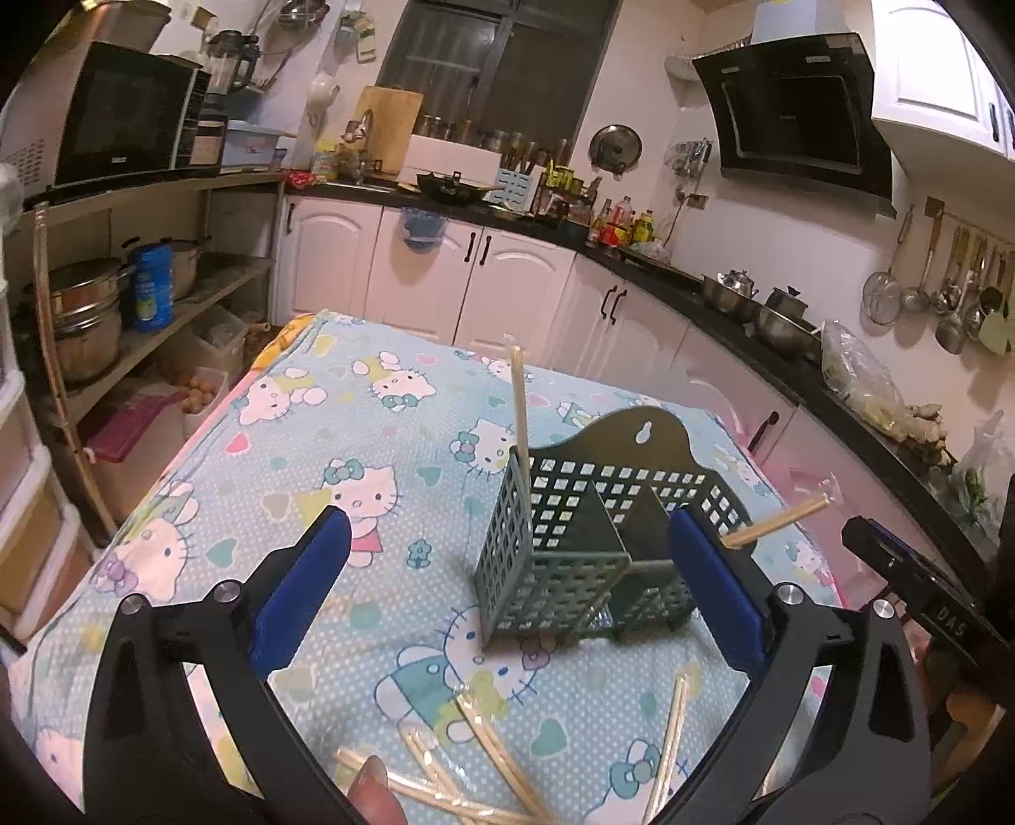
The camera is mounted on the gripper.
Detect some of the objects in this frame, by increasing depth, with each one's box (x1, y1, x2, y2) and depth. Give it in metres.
- green plastic basket: [474, 407, 750, 642]; 0.190 m
- stainless steel pot: [756, 306, 820, 360]; 0.628 m
- stainless steel pot: [702, 275, 759, 324]; 0.828 m
- stainless steel pot: [765, 287, 808, 319]; 0.952 m
- stainless steel pot: [716, 270, 757, 298]; 0.995 m
- wooden cutting board: [354, 86, 423, 173]; 1.472 m
- metal pot lid: [589, 124, 643, 175]; 1.730 m

